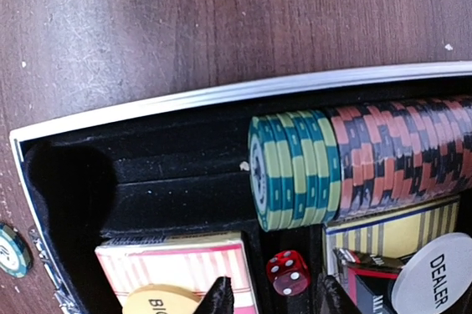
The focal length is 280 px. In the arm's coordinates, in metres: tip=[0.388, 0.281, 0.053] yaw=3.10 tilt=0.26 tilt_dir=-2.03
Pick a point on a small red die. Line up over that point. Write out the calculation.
Small red die: pixel (287, 270)
Going straight down, the gripper lands at: (269, 247)
Gap right in the image ≈ 0.007 m
Gap up in the image ≈ -0.006 m
Image right, in the arm's axes = (cos(yaw), sin(yaw)) = (cos(3.10), sin(3.10)) = (-0.999, 0.042)
Image up, in the arm's axes = (-sin(yaw), cos(yaw)) = (-0.042, -0.999)
Move = gap right · image right + gap up · image up = 0.007 · (-0.999, 0.042) + (-0.006) · (-0.042, -0.999) = (-0.007, 0.006) m
Goal = tip + move = (0.388, 0.281) + (-0.007, 0.006) = (0.381, 0.287) m
Distance to move = √((-0.007)² + 0.006²) = 0.009 m
Already lined up (within 0.02 m)? 0.009 < 0.02, so yes
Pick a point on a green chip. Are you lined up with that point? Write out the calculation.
Green chip: pixel (264, 170)
Going straight down, the gripper lands at: (269, 247)
Gap right in the image ≈ -0.002 m
Gap up in the image ≈ 0.046 m
Image right, in the arm's axes = (cos(yaw), sin(yaw)) = (cos(3.10), sin(3.10)) = (-0.999, 0.042)
Image up, in the arm's axes = (-sin(yaw), cos(yaw)) = (-0.042, -0.999)
Move = gap right · image right + gap up · image up = -0.002 · (-0.999, 0.042) + 0.046 · (-0.042, -0.999) = (0.000, -0.046) m
Goal = tip + move = (0.388, 0.281) + (0.000, -0.046) = (0.388, 0.235) m
Distance to move = √(0.000² + (-0.046)²) = 0.046 m
Lined up (within 0.02 m)? 0.046 ≥ 0.02, so no
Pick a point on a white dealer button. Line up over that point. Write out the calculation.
White dealer button: pixel (439, 273)
Going straight down, the gripper lands at: (269, 247)
Gap right in the image ≈ 0.070 m
Gap up in the image ≈ -0.006 m
Image right, in the arm's axes = (cos(yaw), sin(yaw)) = (cos(3.10), sin(3.10)) = (-0.999, 0.042)
Image up, in the arm's axes = (-sin(yaw), cos(yaw)) = (-0.042, -0.999)
Move = gap right · image right + gap up · image up = 0.070 · (-0.999, 0.042) + (-0.006) · (-0.042, -0.999) = (-0.070, 0.009) m
Goal = tip + move = (0.388, 0.281) + (-0.070, 0.009) = (0.318, 0.290) m
Distance to move = √((-0.070)² + 0.009²) = 0.071 m
Already lined up (within 0.02 m)? 0.071 ≥ 0.02, so no
